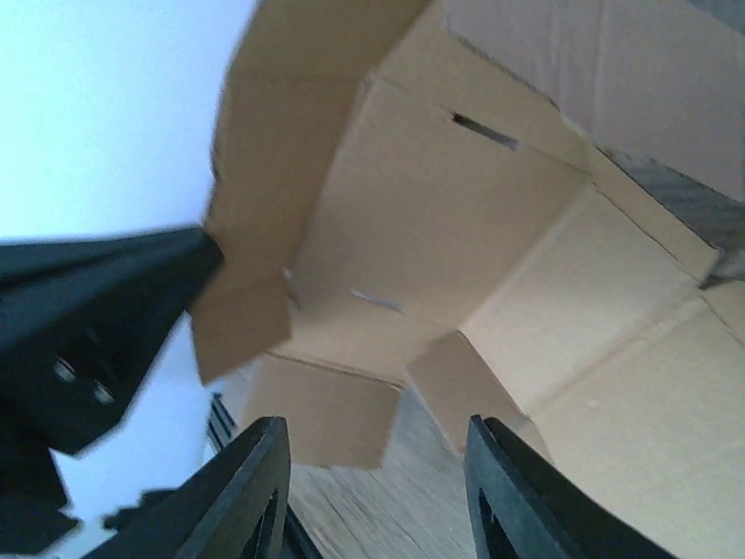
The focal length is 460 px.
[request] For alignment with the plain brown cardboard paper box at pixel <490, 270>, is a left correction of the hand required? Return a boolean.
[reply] false
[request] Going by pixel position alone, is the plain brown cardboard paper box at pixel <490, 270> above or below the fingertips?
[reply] above
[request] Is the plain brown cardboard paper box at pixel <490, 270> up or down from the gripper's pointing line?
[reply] down
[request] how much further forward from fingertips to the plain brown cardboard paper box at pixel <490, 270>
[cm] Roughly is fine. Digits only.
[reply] 16
